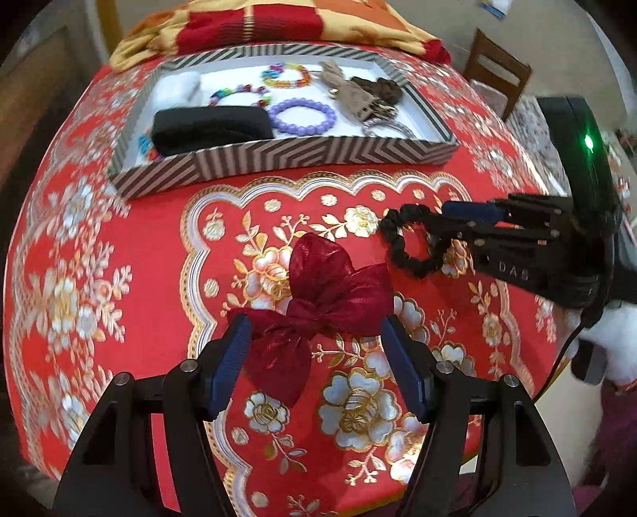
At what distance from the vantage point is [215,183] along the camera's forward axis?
184 mm

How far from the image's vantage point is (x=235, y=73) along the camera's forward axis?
0.821 ft

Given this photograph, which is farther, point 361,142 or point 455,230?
point 361,142

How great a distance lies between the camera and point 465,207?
0.573ft

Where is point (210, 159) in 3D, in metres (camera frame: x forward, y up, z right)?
(0.159, 0.075, -0.077)

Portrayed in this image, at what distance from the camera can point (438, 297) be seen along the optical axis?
178 mm

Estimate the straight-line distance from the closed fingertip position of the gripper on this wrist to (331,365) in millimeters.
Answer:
40

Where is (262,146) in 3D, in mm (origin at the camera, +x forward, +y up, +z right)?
(163, 83, -38)

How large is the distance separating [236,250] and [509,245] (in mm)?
176

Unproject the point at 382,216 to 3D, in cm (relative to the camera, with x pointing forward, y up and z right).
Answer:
(19.6, 3.7, 5.6)

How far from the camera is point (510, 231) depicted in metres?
0.11

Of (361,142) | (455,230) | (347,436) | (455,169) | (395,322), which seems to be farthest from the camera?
(455,169)

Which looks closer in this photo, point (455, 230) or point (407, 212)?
point (455, 230)

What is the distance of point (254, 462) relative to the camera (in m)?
0.12

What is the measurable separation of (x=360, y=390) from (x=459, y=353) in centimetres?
8.9

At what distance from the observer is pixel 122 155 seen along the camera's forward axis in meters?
0.15

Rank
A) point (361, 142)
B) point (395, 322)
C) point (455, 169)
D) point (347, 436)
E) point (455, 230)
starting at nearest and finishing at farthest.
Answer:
point (395, 322) < point (347, 436) < point (455, 230) < point (361, 142) < point (455, 169)

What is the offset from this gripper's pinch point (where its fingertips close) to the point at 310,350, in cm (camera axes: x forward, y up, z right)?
(0.9, -1.9, -0.3)

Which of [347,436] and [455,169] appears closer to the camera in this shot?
[347,436]

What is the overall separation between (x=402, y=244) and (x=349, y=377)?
0.344 feet

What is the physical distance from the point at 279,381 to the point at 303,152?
0.539 ft

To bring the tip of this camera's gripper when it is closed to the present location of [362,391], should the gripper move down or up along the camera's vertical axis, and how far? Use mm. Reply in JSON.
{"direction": "down", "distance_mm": 53}

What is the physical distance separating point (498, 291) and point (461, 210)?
0.09 m

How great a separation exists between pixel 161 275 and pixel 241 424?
11.8 centimetres

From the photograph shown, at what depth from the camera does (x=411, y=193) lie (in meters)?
0.21

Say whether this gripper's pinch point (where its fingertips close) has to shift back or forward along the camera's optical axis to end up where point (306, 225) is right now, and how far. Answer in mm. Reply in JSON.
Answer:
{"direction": "forward", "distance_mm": 52}

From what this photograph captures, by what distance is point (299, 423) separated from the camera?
0.13 meters
